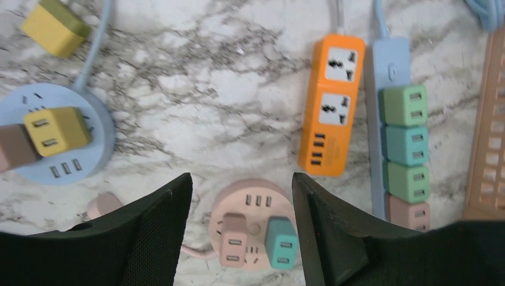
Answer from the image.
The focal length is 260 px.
(1) In the camera's frame, what displacement brings the orange strip at (327,155) to where the blue strip at (390,62) is? Give left/right, up/down and forward/back.
(1) left 70 mm, down 105 mm and back 8 mm
(2) right 70 mm, up 105 mm and back 8 mm
(3) right 70 mm, down 105 mm and back 8 mm
(4) left 70 mm, up 105 mm and back 8 mm
Solution: (2) right 70 mm, up 105 mm and back 8 mm
(2) Horizontally in the photo, is the path from the blue strip at (390,62) to the pink hub to the right or to the left?
(1) right
(2) left
Solution: (2) left
(3) moving the gripper 25 mm forward: do the fingertips end up past the pink hub?
(1) No
(2) Yes
Solution: (1) No
